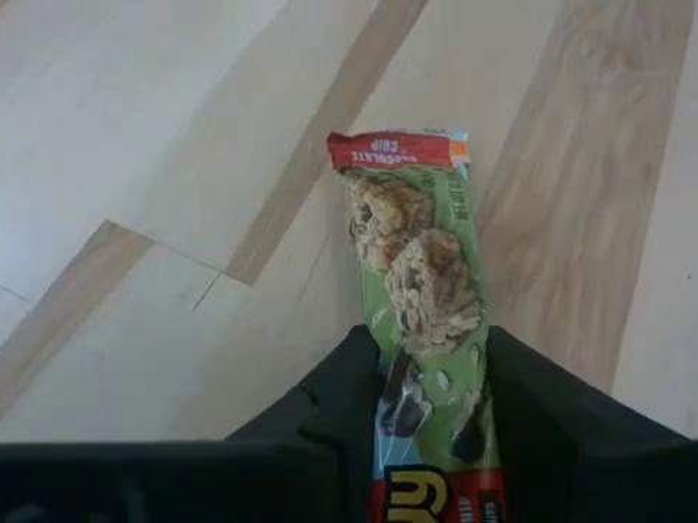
how far is the point at (x=342, y=221) from the green-tan granola bar at pixel (x=420, y=314) in real life
Measure in centimetres. Just the number.

3.9

Find the real distance, not the image one, between the point at (x=480, y=323) and the point at (x=355, y=32). Measure in centimetres. Just the number.

10.8

For the green-tan granola bar at pixel (x=420, y=314) and the point at (x=637, y=471), which is farther from the camera?

green-tan granola bar at pixel (x=420, y=314)

